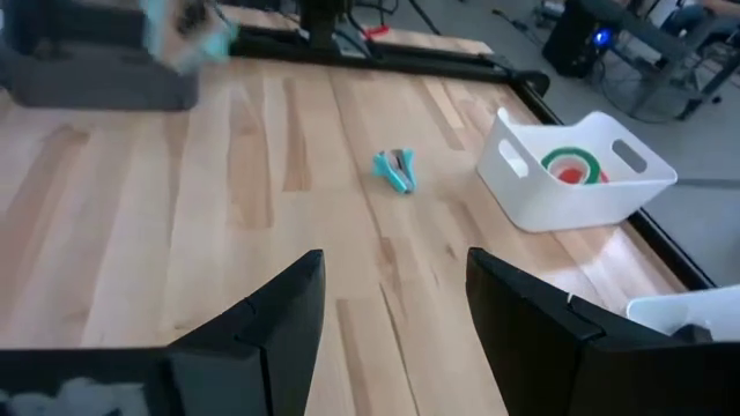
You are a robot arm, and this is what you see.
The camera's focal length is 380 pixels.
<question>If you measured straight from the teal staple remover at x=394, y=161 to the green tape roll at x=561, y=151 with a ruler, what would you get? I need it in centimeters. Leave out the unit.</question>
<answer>19.2</answer>
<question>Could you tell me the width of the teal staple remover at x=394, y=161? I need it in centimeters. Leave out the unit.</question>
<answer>4.5</answer>
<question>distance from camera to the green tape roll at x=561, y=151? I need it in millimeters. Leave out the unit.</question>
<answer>432</answer>
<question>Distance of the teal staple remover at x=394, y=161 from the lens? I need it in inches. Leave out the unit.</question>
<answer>17.2</answer>
